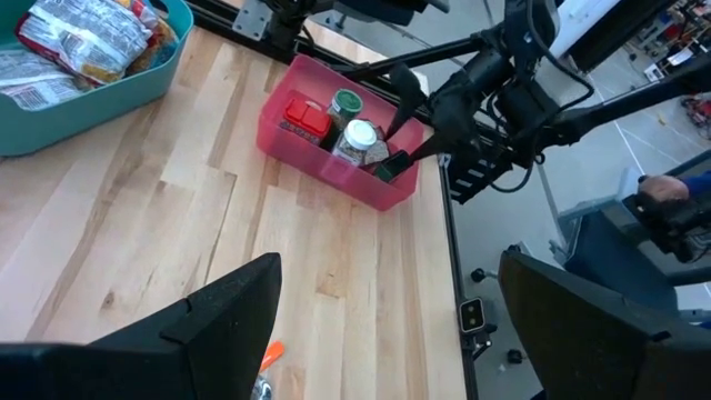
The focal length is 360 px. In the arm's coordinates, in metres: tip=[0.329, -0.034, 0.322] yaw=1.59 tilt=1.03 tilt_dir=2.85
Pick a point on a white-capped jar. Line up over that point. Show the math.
White-capped jar: pixel (359, 138)
Where the gripper would land: (218, 396)
Error right in the image: about 0.104 m
Error up in the image: about 0.308 m
Image right, in the arm's axes = (cos(yaw), sin(yaw)) = (cos(1.59), sin(1.59)) = (-0.019, 1.000)
Image up, in the arm's axes = (-sin(yaw), cos(yaw)) = (-1.000, -0.019)
Move = error right * image right + error up * image up = 0.104 * (-0.019, 1.000) + 0.308 * (-1.000, -0.019) = (-0.310, 0.098) m
New position = tip + move = (0.329, -0.034) + (-0.310, 0.098) = (0.019, 0.064) m
Length of the move = sqrt((-0.310)^2 + 0.098^2) = 0.325 m
Already lined up (within 0.02 m)? 0.325 >= 0.02, so no
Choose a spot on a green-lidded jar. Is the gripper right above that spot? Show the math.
Green-lidded jar: pixel (347, 101)
Where the gripper would land: (218, 396)
Error right in the image: about 0.084 m
Error up in the image: about 0.371 m
Image right, in the arm's axes = (cos(yaw), sin(yaw)) = (cos(1.59), sin(1.59)) = (-0.019, 1.000)
Image up, in the arm's axes = (-sin(yaw), cos(yaw)) = (-1.000, -0.019)
Move = error right * image right + error up * image up = 0.084 * (-0.019, 1.000) + 0.371 * (-1.000, -0.019) = (-0.373, 0.077) m
New position = tip + move = (0.329, -0.034) + (-0.373, 0.077) = (-0.044, 0.043) m
Length of the move = sqrt((-0.373)^2 + 0.077^2) = 0.381 m
Lined up (within 0.02 m)? 0.381 >= 0.02, so no
